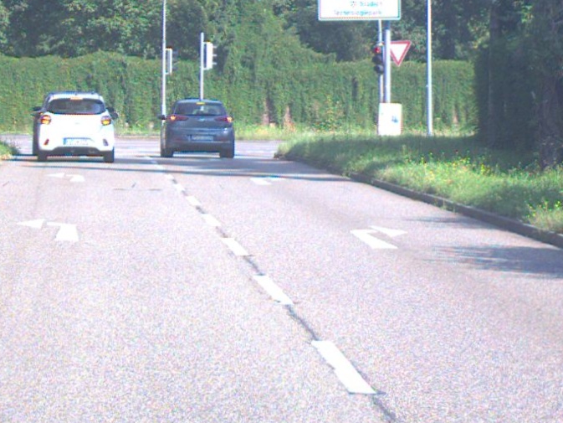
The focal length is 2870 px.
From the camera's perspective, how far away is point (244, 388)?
14.6 m

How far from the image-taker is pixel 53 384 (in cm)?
1451

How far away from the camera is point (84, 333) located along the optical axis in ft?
57.2

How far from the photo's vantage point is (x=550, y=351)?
56.3 ft

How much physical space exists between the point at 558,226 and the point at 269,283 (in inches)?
395

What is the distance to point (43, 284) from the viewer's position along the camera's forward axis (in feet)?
69.9

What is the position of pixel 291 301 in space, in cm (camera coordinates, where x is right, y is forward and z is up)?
(7, 2015, -63)

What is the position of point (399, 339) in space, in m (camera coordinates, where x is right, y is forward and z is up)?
(0.72, 17.66, -0.78)

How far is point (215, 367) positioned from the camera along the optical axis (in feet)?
51.2

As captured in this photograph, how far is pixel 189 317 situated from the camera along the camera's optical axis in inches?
737

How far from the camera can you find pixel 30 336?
56.0 feet

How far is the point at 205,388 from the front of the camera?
47.9 feet

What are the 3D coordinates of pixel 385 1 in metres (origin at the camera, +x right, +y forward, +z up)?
(2.79, 77.20, 5.61)

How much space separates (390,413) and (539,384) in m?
1.84
